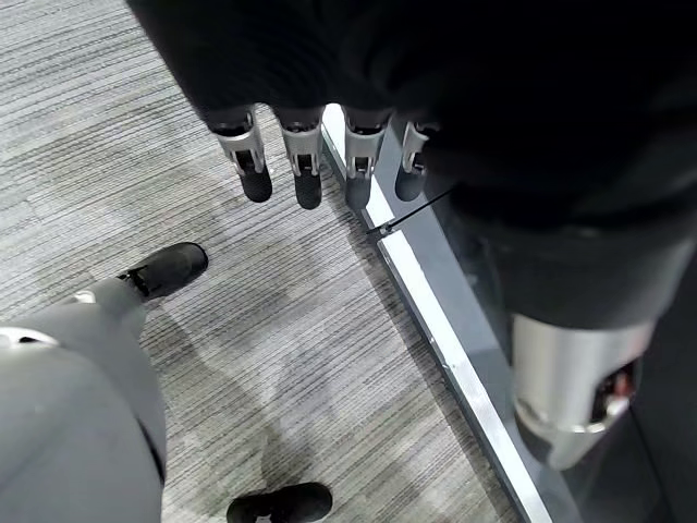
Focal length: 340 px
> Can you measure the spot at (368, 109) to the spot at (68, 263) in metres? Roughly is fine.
0.59m.
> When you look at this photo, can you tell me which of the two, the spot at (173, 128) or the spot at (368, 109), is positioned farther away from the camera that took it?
The spot at (173, 128).
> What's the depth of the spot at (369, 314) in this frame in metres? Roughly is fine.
0.65m.
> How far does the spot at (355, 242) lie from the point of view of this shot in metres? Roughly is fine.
0.64m.
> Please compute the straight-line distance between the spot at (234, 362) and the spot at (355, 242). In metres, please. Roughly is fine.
0.30m.
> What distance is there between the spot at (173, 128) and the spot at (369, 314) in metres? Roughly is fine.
0.46m.
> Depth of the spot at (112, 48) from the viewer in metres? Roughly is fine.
0.53m.
